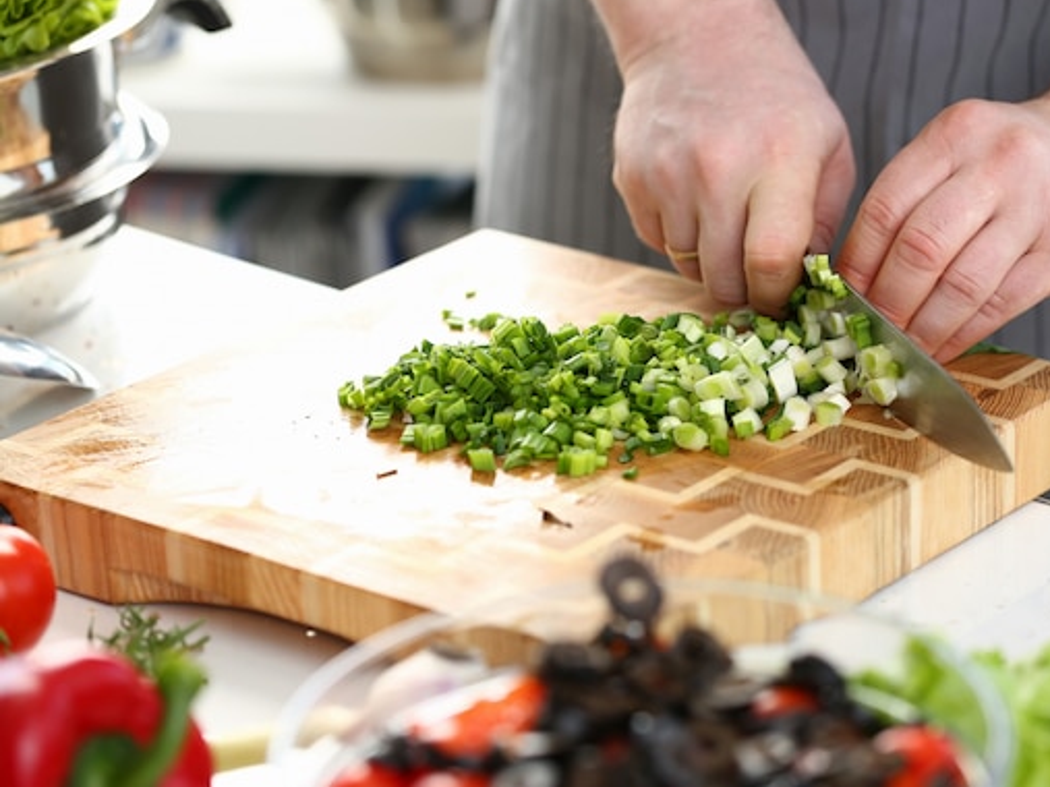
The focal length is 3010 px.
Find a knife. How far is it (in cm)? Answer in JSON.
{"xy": [932, 394], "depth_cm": 120.1}
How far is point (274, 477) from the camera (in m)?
1.178
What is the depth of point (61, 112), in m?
1.288
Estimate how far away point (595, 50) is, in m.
1.557
